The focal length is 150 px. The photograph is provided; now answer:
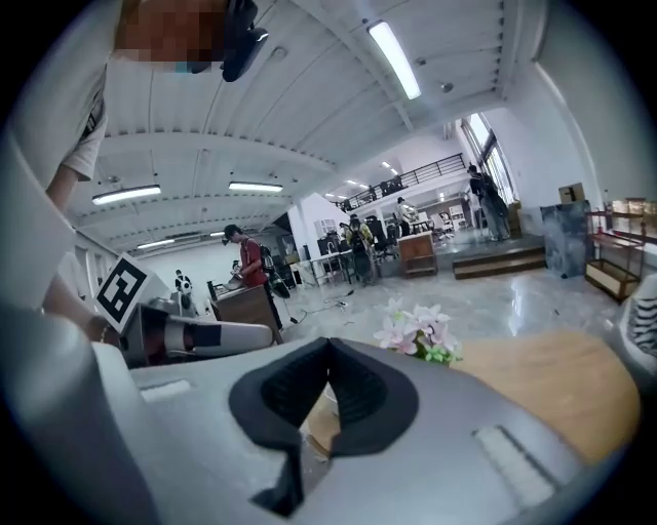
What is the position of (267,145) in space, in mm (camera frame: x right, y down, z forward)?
(-1035, -1930, 2107)

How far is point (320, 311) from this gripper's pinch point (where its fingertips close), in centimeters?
241.2

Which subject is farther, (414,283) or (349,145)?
(349,145)

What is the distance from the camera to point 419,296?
6.209 ft

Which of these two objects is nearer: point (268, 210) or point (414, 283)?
point (414, 283)

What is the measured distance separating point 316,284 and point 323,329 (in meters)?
2.614

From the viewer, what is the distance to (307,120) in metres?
1.842

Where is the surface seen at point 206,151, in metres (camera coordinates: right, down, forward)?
(-1.869, -1.672, 1.671)

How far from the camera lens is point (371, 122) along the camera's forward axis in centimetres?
211.8

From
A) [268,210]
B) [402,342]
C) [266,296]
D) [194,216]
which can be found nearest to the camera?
[402,342]

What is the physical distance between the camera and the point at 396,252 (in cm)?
390.0

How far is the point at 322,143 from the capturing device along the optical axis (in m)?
2.497

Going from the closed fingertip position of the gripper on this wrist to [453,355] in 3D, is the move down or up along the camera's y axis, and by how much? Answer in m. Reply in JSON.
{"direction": "down", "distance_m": 0.123}

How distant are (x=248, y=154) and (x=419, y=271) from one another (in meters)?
3.569

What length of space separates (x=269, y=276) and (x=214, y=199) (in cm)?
283.1

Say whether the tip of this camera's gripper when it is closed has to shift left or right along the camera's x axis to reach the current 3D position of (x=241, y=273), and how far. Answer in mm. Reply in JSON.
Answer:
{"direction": "left", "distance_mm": 1039}

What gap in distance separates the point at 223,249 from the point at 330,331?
4723 mm

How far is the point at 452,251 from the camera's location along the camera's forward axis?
2.520m

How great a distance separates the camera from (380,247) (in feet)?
11.729

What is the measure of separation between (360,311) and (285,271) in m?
3.277

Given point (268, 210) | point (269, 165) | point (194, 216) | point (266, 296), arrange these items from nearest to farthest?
point (266, 296) < point (269, 165) < point (194, 216) < point (268, 210)

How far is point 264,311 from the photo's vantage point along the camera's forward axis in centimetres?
139.5

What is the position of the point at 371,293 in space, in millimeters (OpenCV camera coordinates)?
(716, 572, 2585)

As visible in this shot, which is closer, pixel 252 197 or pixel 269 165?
pixel 269 165

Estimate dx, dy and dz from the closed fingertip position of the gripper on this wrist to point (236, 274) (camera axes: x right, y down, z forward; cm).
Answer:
(-110.7, 10.9, 157.3)

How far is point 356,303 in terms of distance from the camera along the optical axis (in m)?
2.346

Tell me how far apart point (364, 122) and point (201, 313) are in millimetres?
6567
